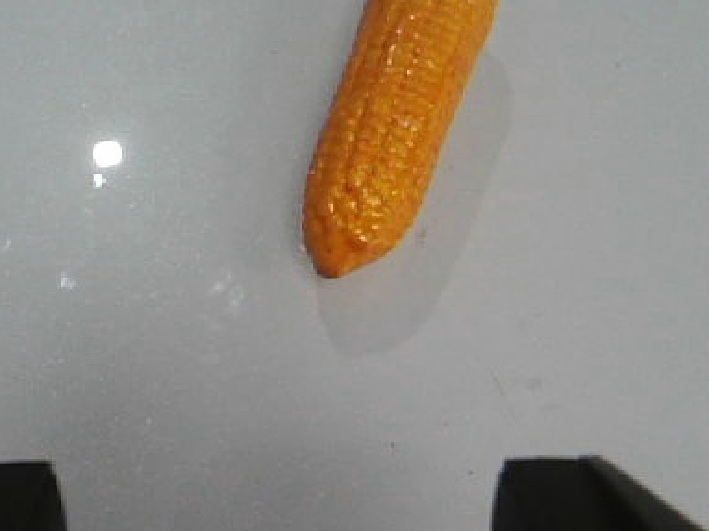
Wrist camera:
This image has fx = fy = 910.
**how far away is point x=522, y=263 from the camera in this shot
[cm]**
32 cm

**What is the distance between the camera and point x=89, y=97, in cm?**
33 cm

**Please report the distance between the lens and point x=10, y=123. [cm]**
32 cm

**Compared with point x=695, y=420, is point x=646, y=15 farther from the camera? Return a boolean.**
true

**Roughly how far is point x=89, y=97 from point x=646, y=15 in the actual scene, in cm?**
22 cm

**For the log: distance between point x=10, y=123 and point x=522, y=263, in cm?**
19 cm

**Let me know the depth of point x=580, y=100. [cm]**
35 cm

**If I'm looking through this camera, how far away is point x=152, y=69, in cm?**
34 cm

